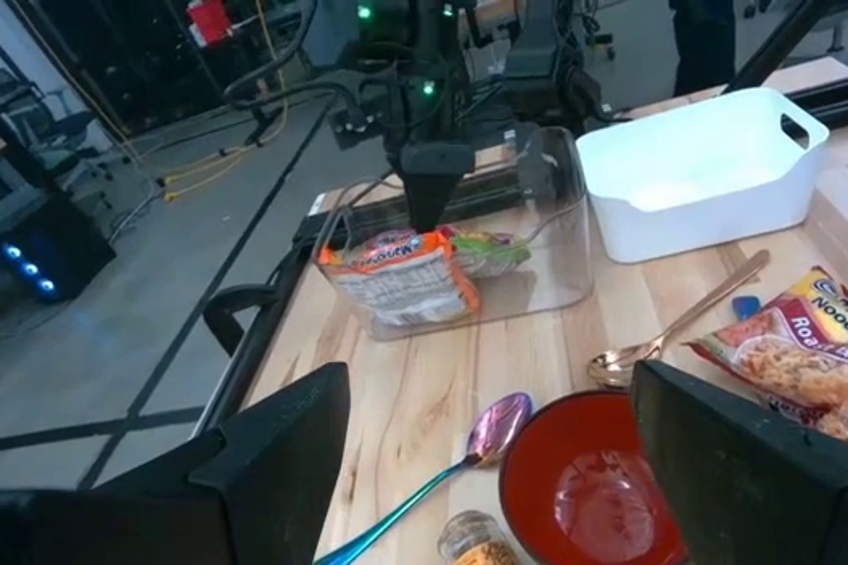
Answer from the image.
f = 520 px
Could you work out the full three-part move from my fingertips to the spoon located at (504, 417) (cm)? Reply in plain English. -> 2.7 centimeters right, 16.1 centimeters down and 23.4 centimeters forward in the hand's frame.
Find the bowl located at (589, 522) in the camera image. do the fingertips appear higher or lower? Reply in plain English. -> The fingertips are higher in the camera image.
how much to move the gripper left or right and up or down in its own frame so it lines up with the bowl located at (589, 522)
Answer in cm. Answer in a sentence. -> The alignment correction needed for the bowl located at (589, 522) in the gripper's own frame is 6.7 centimeters right and 16.7 centimeters down.
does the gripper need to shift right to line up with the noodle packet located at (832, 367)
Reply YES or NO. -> YES
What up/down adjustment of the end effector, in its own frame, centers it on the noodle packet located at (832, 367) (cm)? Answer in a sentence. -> The TCP, moving up or down in gripper coordinates to center on the noodle packet located at (832, 367), needs to go 8.6 centimeters down.
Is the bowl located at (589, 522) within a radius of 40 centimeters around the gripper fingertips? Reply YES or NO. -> YES
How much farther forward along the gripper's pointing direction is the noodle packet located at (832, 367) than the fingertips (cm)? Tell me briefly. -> 17.1 centimeters ahead.
